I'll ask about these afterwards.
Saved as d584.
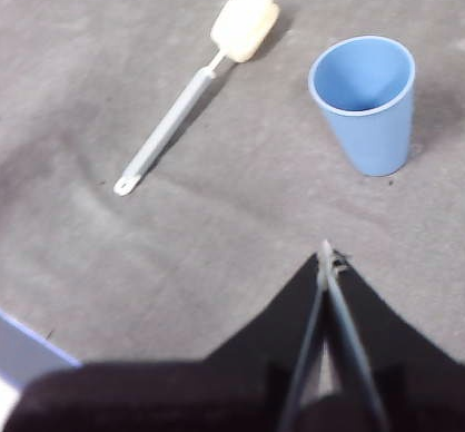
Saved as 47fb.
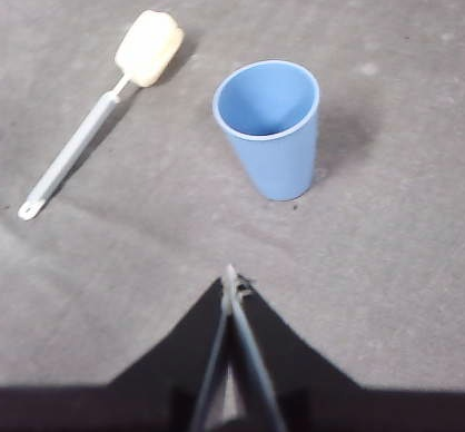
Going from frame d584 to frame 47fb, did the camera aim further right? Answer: Yes.
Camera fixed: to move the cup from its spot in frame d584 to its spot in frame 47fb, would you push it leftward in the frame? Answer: Yes.
